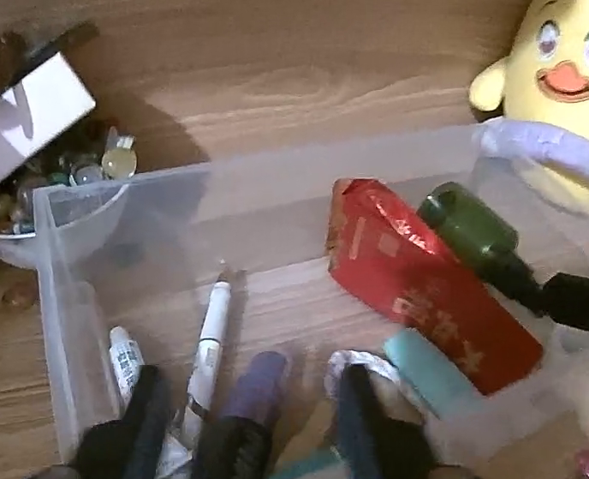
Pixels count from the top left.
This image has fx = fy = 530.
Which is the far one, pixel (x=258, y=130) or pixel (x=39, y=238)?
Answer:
pixel (x=258, y=130)
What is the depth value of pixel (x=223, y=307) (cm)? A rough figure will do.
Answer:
26cm
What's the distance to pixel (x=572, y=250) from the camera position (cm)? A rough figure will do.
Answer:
27cm
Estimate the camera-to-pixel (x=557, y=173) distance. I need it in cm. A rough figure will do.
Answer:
33cm
